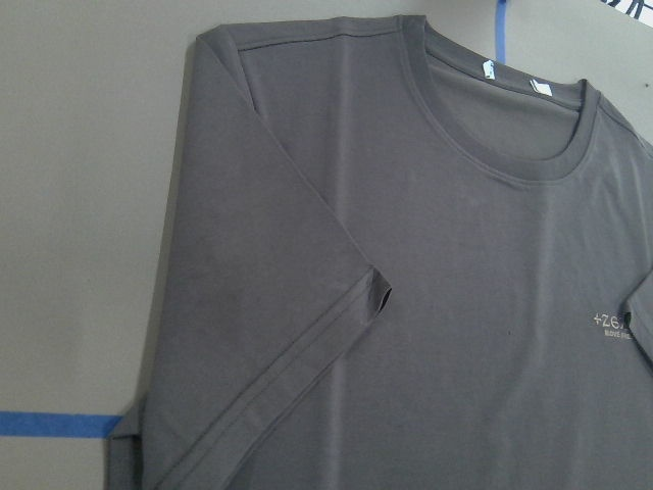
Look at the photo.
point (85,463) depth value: 8.3 in
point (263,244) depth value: 10.5 in
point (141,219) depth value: 9.7 in
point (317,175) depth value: 11.5 in
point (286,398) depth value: 9.9 in
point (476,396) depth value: 11.8 in
